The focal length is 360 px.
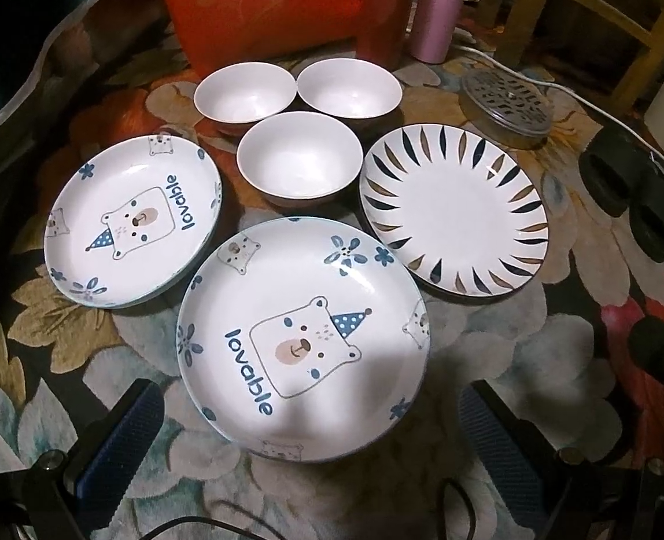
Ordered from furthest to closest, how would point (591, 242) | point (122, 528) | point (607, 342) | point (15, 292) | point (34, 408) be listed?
point (591, 242) → point (607, 342) → point (15, 292) → point (34, 408) → point (122, 528)

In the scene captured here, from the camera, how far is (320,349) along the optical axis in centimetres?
27.2

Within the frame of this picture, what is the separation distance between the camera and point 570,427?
0.262 meters

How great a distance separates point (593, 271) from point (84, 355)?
539 millimetres

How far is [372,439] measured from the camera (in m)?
0.217

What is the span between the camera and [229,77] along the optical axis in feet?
1.170

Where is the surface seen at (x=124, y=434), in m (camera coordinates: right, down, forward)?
(-0.055, 0.044, 0.076)

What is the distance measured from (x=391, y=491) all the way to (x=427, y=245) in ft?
0.706

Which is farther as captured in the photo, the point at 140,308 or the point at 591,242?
the point at 591,242

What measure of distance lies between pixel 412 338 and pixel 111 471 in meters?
0.229

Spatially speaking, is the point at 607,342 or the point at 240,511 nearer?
the point at 240,511

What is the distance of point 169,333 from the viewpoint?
0.897 ft

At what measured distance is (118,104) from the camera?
38.9 centimetres

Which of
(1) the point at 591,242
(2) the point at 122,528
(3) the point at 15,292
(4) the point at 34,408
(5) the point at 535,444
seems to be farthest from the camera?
(1) the point at 591,242

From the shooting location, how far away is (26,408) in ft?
0.733

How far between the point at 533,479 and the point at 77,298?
31.4cm

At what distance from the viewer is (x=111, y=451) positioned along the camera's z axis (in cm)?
6.8

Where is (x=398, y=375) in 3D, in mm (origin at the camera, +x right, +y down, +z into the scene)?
(50, 79, 256)

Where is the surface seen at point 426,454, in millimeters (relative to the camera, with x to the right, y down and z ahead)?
(77, 145, 250)

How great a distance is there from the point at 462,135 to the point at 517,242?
13.3 cm

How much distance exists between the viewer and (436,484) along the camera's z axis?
239 mm

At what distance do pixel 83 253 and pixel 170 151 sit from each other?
0.447ft

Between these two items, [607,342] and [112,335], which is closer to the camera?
[112,335]
